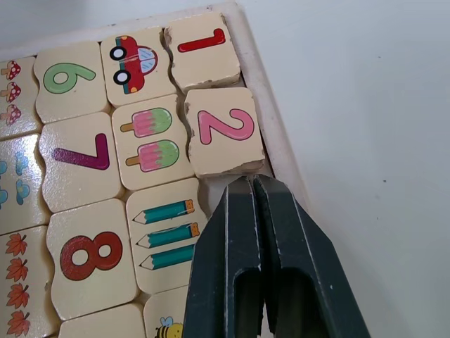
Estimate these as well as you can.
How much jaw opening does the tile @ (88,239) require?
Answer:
0.026 m
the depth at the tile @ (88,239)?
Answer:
0.096 m
